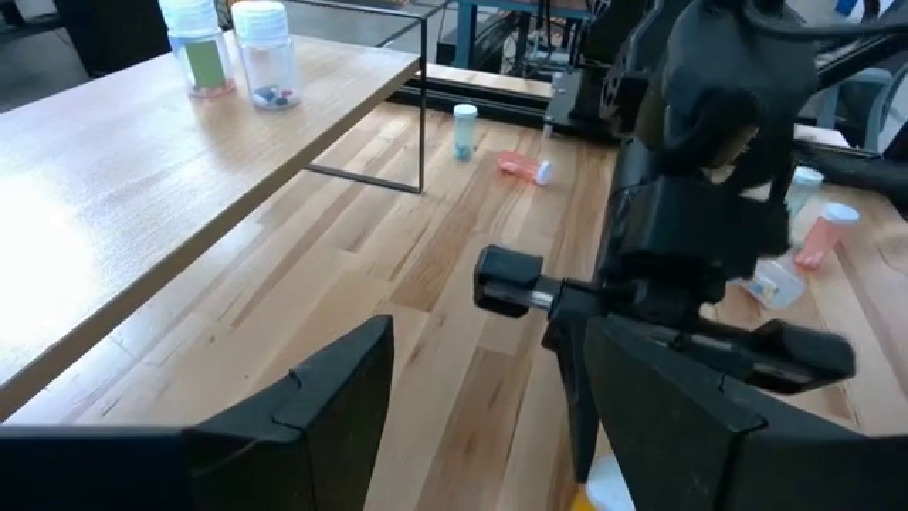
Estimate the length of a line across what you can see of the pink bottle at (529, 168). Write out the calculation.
True size ≈ 6.7 cm
Edges: (496, 160), (549, 173)
Size in pixels = √((549 - 496)² + (173 - 160)²) = 55 px
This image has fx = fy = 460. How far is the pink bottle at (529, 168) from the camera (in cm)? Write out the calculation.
Distance = focal length × true size / size in pixels = 460 × 6.7 / 55 = 56.0 cm
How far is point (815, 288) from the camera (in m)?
0.41
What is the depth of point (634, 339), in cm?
9.1
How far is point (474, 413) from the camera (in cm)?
30.6
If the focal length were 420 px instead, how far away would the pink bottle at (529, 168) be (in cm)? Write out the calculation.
Distance = focal length × true size / size in pixels = 420 × 6.7 / 55 = 51.2 cm
